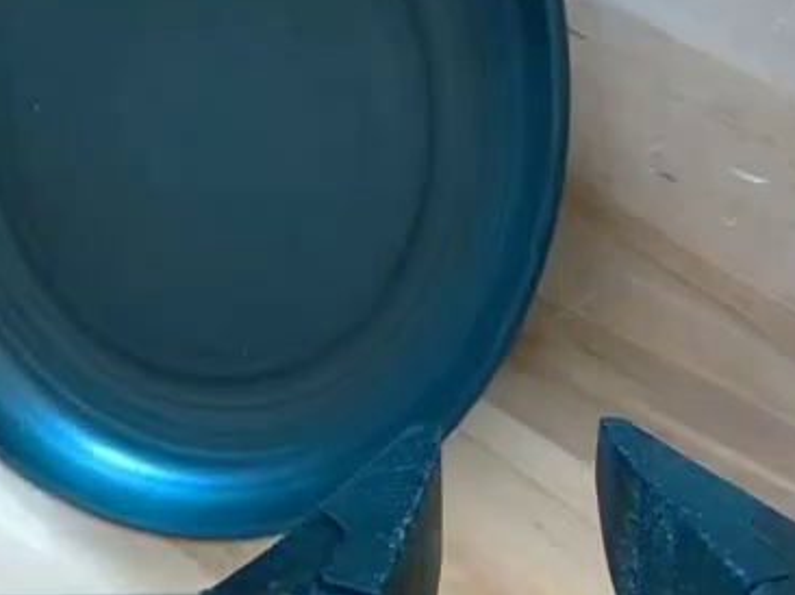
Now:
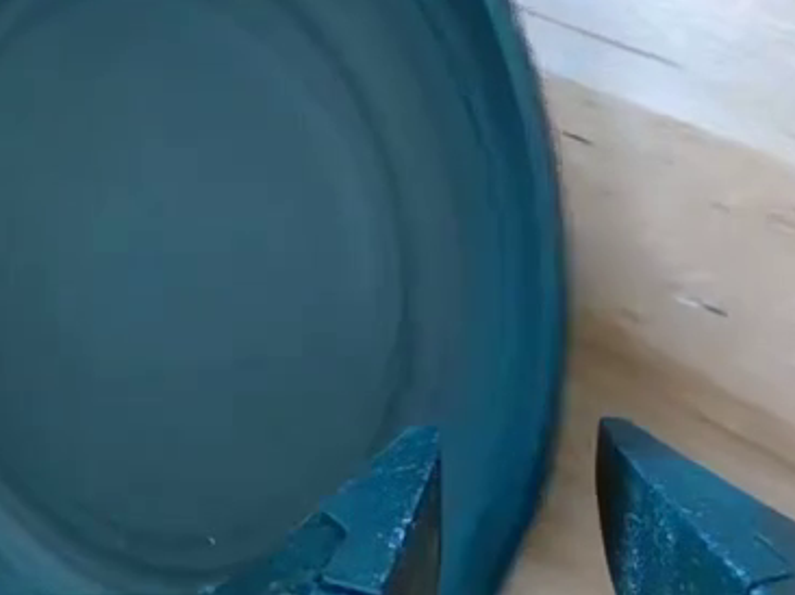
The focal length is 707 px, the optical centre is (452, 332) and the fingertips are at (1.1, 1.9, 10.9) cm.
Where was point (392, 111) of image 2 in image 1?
out of view
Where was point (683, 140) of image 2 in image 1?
[653, 41]
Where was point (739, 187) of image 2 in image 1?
[692, 83]
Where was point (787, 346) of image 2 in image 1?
[717, 206]
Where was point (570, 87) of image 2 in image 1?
out of view
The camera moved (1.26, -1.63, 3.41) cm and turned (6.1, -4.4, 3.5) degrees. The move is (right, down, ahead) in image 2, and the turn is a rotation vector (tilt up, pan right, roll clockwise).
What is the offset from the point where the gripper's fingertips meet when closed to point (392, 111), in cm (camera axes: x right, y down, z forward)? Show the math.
Match in image 1: out of view, so can't triangulate
Depth by eye ~ 12.1 cm
Right of the camera = (x - centre x) * depth / focal length = (392 - 452) * 12.1 / 707 = -1.0 cm
Down from the camera = (y - centre y) * depth / focal length = (111 - 332) * 12.1 / 707 = -3.8 cm
Offset = (right, down, depth) - fingertips = (-1.0, -3.8, 12.1) - (1.1, 1.9, 10.9) = (-2.1, -5.7, 1.2) cm
Would the fingertips close on that exact spot? no
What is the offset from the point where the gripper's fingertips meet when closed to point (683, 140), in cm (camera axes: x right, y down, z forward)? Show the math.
Match in image 1: (653, 41)
Lens distortion: small
Without the rotation = (653, 41) rotated by (-6.1, 4.4, -3.5) degrees = (688, 107)
Disparity in y = 107 - 140 = -33 px
Pixels from centre = 107 - 332 = -225 px
Depth = (focal length * move down - pixels from centre * move ahead) / disparity = (707 * (-1.63) - (-225) * 3.41) / (-33) = (-1152.41 - (-767.25)) / (-33) = -385.16 / (-33) = 11.7 cm
Right of the camera = (x - centre x) * depth / focal length = (683 - 452) * 11.7 / 707 = 3.8 cm
Down from the camera = (y - centre y) * depth / focal length = (140 - 332) * 11.7 / 707 = -3.2 cm
Offset = (right, down, depth) - fingertips = (3.8, -3.2, 11.7) - (1.1, 1.9, 10.9) = (2.7, -5.1, 0.8) cm
Would the fingertips close on that exact spot? no
